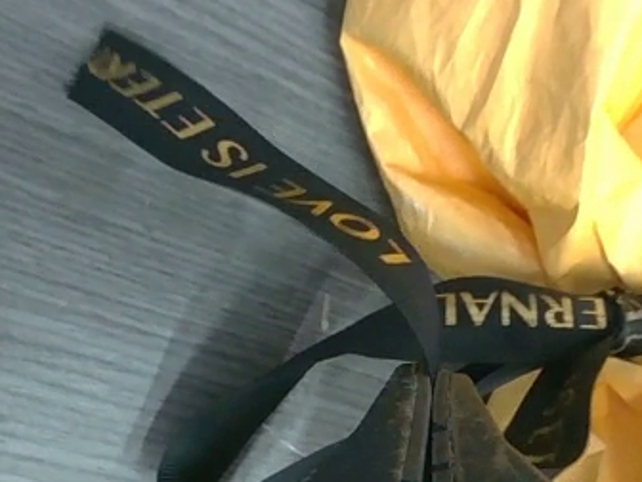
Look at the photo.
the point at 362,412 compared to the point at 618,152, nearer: The point at 618,152
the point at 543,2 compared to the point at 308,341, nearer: The point at 543,2
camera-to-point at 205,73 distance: 22 cm
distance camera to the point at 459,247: 23 cm
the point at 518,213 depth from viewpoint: 23 cm
